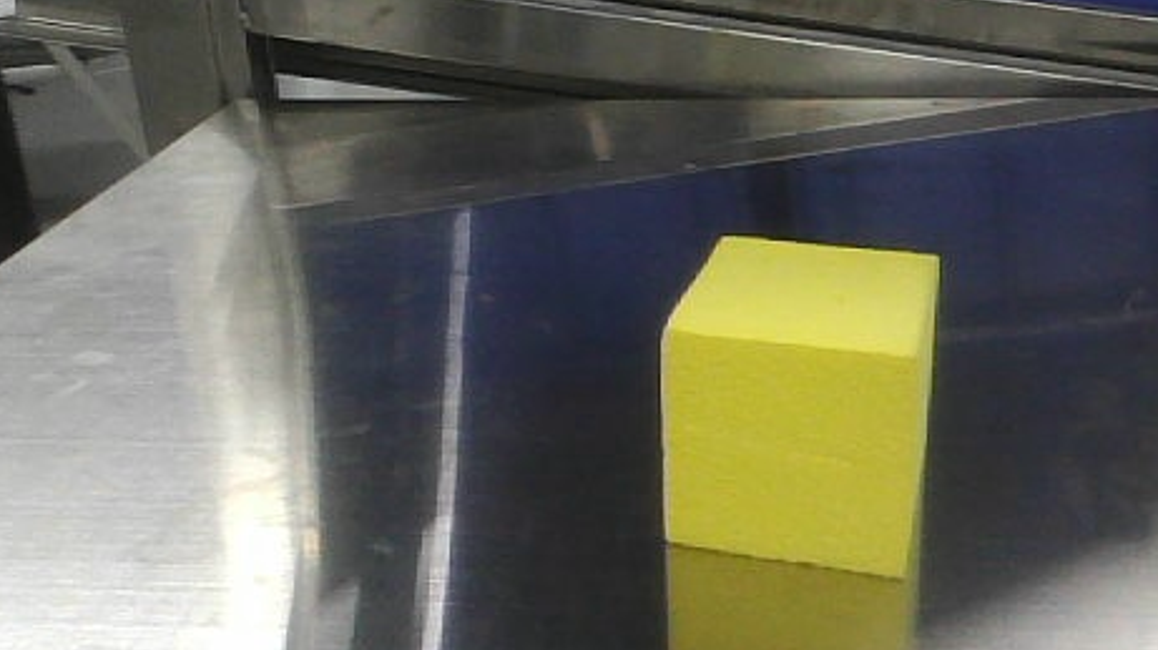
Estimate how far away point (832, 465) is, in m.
0.29
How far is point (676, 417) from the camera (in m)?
0.29
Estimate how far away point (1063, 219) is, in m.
0.78
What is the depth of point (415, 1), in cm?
68.1
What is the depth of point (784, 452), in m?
0.29
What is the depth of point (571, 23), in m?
0.68
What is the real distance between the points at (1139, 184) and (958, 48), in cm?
15.7
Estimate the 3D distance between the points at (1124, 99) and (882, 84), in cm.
15.0
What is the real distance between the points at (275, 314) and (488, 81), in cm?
19.5
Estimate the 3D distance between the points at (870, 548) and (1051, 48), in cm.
49.3
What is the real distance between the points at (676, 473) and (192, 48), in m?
0.50
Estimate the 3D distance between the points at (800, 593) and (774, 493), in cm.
2.8
